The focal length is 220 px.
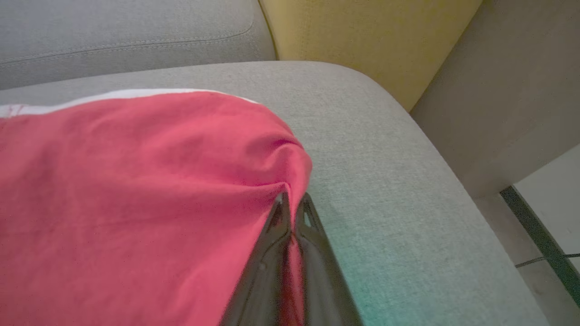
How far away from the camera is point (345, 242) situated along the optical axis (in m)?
0.144

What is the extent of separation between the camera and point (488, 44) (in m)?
0.343

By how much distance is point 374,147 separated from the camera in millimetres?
197

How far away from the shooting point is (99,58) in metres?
0.304

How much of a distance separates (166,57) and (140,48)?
3.8cm

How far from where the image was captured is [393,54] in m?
0.340

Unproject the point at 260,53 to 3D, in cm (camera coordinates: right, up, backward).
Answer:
(-5.0, 21.4, -37.2)

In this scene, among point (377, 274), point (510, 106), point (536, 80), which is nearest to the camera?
point (377, 274)

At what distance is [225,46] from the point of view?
1.134ft

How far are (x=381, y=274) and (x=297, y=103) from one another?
0.170 metres

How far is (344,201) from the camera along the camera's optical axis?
15.9cm

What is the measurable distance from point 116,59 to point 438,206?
1.417 ft

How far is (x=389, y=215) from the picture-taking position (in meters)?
0.158

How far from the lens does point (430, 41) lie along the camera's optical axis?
1.101 feet

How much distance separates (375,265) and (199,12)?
44.7cm

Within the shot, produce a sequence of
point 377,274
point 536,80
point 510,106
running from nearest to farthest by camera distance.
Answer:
point 377,274 < point 536,80 < point 510,106

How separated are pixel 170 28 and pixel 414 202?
40.6 cm

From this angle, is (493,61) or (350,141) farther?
(493,61)

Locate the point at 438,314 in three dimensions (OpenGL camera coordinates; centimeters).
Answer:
(8.6, -7.7, -12.6)

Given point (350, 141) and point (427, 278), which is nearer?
point (427, 278)

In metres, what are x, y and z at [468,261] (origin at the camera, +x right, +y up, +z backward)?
(0.121, -0.055, -0.148)

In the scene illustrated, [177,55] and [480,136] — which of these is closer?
[177,55]

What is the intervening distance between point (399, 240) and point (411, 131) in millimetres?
124
